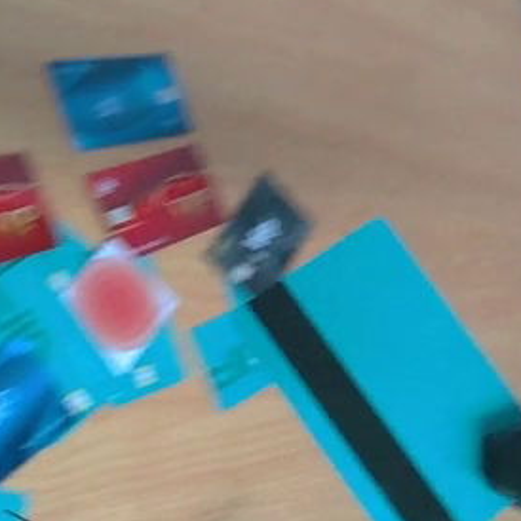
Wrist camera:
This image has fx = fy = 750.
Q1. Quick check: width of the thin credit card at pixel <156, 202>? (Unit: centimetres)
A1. About 5.2 cm

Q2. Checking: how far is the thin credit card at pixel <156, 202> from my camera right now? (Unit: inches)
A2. About 17.6 in

